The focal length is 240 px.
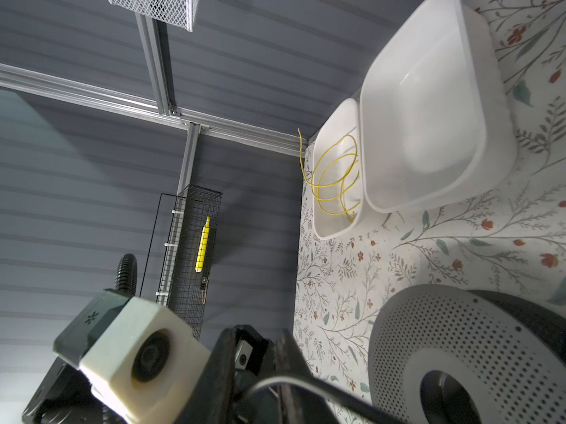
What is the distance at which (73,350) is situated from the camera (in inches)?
3.37

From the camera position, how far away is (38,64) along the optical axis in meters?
0.549

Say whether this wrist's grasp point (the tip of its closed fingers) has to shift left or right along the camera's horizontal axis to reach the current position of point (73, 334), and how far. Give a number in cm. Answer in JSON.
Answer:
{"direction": "left", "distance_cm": 7.5}

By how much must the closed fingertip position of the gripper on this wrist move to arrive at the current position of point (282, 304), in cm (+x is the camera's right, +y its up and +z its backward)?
(0.6, -22.1, -66.0)

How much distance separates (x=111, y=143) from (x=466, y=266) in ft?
2.719

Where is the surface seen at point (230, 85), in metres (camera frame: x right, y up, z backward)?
(-0.140, 0.307, -0.597)

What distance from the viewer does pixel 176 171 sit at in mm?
696

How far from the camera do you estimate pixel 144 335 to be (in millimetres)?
89

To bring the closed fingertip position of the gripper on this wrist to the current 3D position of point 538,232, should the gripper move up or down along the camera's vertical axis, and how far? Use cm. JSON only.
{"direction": "up", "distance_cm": 3.2}

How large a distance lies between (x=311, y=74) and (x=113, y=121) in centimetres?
58.1

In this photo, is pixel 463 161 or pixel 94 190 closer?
pixel 463 161

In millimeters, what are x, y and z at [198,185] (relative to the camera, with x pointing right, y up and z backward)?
(-265, 77, -709)

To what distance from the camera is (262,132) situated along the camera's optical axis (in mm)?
791

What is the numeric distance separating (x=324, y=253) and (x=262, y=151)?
40.0 centimetres

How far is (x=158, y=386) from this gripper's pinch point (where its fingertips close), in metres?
0.046

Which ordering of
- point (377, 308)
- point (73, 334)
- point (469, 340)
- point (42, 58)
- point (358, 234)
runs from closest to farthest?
point (73, 334)
point (469, 340)
point (377, 308)
point (358, 234)
point (42, 58)

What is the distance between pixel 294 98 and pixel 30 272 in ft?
2.614

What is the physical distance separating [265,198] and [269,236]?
11.7 centimetres

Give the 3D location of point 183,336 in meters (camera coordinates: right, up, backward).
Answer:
(-0.047, -0.054, -0.107)

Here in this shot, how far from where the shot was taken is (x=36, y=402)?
5.39 inches

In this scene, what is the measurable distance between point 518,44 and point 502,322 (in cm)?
27.1

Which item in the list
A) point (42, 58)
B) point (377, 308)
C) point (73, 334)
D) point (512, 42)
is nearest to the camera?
point (73, 334)

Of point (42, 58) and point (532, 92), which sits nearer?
point (532, 92)

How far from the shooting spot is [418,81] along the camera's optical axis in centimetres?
39.1

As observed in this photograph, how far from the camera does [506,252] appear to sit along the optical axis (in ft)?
0.871

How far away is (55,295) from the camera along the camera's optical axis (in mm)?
546
